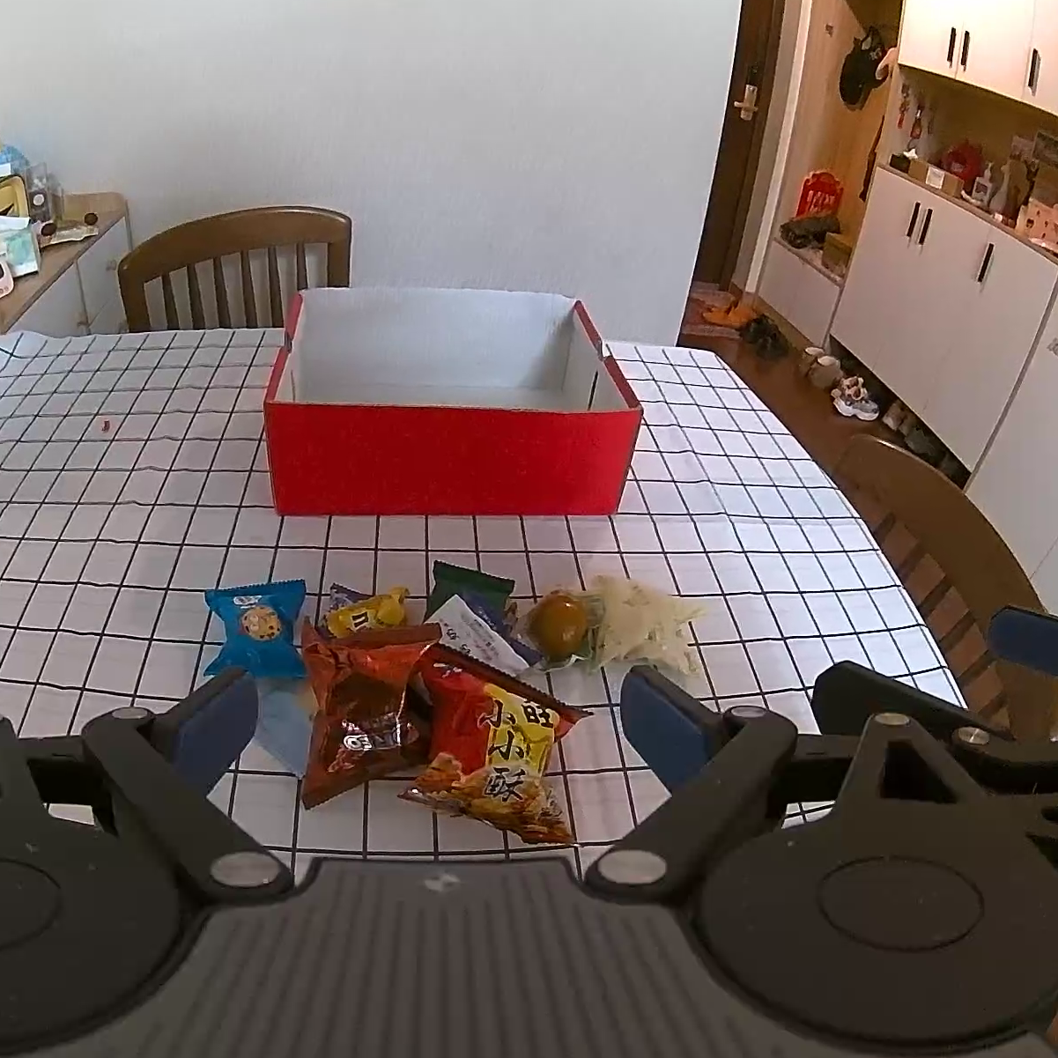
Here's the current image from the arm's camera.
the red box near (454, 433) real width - 28.1 centimetres
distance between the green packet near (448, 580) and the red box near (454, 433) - 11.1 centimetres
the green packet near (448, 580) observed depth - 42.5 centimetres
